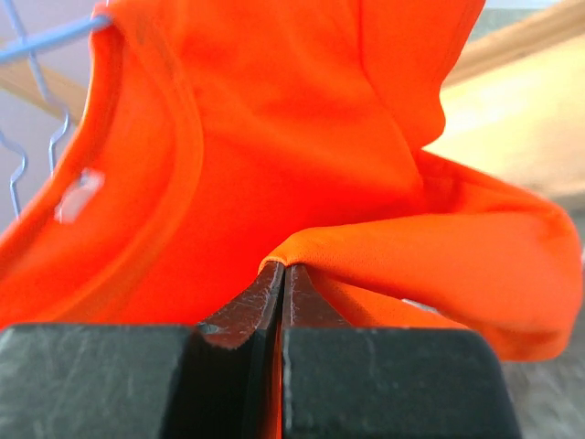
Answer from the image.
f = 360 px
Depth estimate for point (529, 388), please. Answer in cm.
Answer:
35.1cm.
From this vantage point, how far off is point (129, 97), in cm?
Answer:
16.1cm.
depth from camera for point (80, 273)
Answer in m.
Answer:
0.164m.
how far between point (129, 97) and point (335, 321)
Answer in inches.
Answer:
5.5in.
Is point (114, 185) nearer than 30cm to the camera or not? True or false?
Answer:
True.
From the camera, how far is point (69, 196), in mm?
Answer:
159mm.
